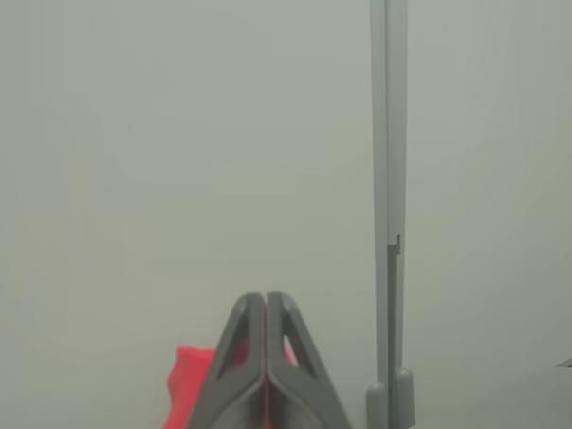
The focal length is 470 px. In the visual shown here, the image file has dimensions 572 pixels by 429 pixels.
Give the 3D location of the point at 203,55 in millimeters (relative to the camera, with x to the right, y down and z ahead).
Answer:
(-102, -192, 593)

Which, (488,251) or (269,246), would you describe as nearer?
(269,246)

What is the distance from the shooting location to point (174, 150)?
0.59 meters

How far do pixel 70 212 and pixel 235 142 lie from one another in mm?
224

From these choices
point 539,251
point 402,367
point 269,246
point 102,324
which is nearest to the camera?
point 102,324

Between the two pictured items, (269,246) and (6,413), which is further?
(269,246)

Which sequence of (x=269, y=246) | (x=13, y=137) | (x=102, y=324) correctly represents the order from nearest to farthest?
1. (x=13, y=137)
2. (x=102, y=324)
3. (x=269, y=246)

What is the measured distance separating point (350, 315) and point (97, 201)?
1.423ft

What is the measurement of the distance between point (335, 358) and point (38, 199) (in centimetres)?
50.0

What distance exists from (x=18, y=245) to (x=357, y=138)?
1.584 feet

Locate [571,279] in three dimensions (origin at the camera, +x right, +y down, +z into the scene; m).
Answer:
(0.665, 0.152, 1.088)

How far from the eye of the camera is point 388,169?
76.6cm

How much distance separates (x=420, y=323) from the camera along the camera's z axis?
33.60 inches

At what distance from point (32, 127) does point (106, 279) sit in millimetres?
190

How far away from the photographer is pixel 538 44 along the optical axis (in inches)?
35.36

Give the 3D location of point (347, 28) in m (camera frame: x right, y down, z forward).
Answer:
(0.085, -0.258, 0.692)

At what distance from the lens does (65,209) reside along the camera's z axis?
20.99 inches

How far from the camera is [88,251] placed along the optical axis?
1.807 ft

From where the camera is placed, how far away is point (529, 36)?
2.892ft

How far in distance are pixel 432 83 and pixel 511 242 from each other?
382mm

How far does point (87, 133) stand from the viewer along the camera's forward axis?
537 mm

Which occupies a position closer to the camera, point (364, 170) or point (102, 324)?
point (102, 324)

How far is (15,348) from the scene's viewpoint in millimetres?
520
